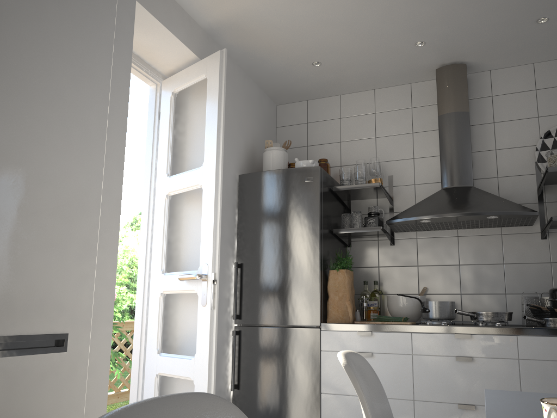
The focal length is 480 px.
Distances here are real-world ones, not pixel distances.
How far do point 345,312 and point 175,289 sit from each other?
3.31 ft

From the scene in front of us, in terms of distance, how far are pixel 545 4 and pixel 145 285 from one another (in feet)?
8.98

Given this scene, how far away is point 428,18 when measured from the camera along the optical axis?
2780mm

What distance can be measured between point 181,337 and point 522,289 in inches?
83.9

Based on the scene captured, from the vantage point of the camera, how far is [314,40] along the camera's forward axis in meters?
3.02

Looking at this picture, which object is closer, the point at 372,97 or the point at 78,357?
the point at 78,357

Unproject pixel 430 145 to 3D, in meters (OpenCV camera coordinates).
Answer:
(1.08, -0.58, 3.42)

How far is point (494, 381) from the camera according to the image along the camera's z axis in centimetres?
245

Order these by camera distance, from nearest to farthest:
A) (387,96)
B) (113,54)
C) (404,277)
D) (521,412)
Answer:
(521,412), (113,54), (404,277), (387,96)

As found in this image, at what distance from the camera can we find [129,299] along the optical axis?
1163 centimetres

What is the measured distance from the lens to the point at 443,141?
3188 millimetres

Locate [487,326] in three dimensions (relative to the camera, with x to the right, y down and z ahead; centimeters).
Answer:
(108, 51, 251)

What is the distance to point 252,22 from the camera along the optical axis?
9.30 ft

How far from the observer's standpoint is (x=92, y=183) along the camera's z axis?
1.29m

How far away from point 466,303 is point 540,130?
1230mm

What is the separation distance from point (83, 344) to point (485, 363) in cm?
203

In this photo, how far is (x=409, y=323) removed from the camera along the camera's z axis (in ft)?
8.88

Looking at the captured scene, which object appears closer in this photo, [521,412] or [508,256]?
[521,412]

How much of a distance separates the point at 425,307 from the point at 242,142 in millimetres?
1616

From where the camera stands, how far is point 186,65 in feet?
9.63

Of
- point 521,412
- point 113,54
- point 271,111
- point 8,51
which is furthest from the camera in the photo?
point 271,111

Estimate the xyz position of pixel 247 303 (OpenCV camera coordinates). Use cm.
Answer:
(-20, 48, 303)
